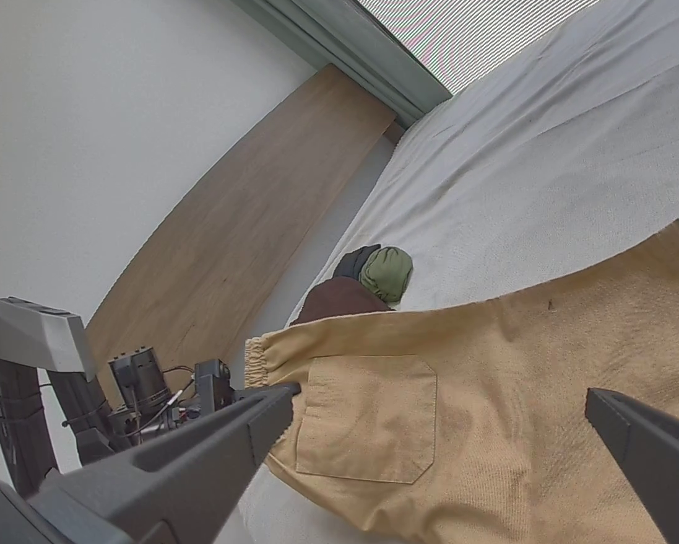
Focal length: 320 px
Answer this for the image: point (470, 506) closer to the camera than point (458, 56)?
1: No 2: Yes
2
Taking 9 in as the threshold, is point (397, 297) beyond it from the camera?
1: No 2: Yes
2
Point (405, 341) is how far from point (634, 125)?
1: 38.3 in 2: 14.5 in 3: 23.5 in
2
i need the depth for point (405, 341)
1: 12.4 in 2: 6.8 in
1
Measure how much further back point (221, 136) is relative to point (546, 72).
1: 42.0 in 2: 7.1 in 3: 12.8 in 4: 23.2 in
4
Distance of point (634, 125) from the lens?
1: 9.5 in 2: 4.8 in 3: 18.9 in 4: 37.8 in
1
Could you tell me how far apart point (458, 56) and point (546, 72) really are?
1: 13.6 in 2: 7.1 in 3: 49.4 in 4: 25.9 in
4
